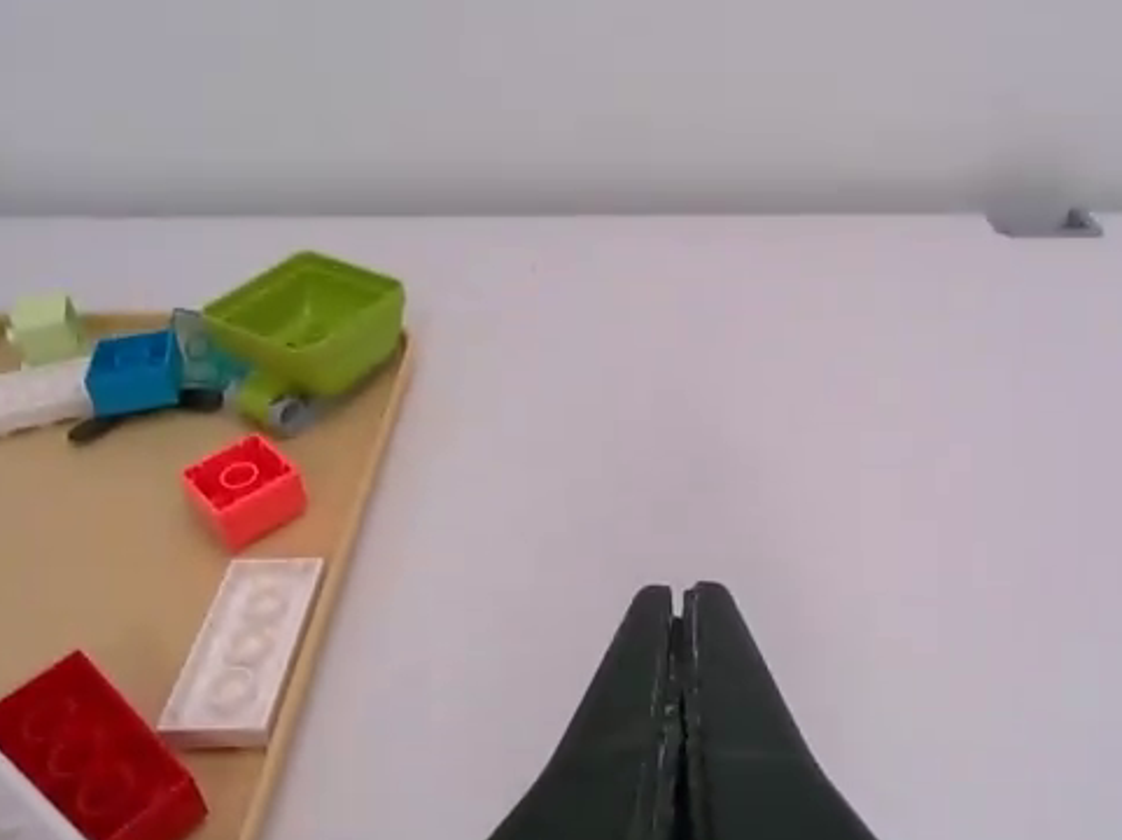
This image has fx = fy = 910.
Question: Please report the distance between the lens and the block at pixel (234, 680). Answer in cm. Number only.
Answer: 27.9

